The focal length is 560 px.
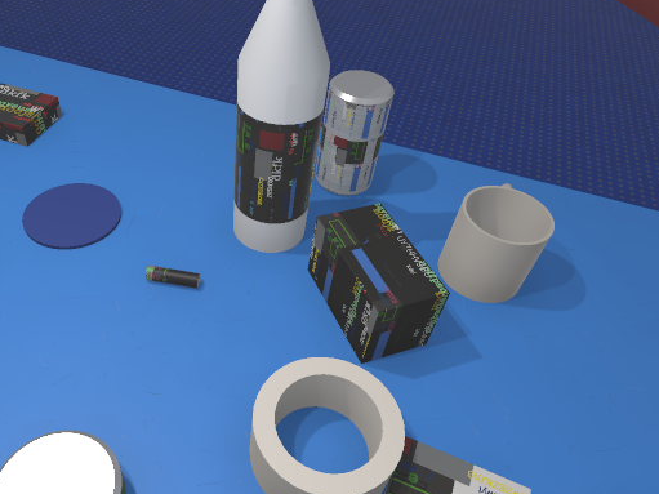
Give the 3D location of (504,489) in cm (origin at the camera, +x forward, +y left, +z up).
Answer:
(39.9, -12.0, -16.8)

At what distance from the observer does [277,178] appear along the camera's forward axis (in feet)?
1.65

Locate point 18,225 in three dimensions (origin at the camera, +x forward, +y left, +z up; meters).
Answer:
(0.542, 0.320, 0.023)

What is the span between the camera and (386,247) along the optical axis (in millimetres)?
491

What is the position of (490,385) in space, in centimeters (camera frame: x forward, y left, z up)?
(49.3, -13.5, -11.8)

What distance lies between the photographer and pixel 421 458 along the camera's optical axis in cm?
40.4

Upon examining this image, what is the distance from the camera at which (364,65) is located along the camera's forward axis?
2.27 metres

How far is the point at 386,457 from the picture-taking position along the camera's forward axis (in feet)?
1.24

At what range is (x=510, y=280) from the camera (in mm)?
541

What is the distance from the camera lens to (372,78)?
1.960ft

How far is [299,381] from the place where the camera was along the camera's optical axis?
0.41m

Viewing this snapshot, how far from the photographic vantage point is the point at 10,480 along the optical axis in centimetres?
33.5
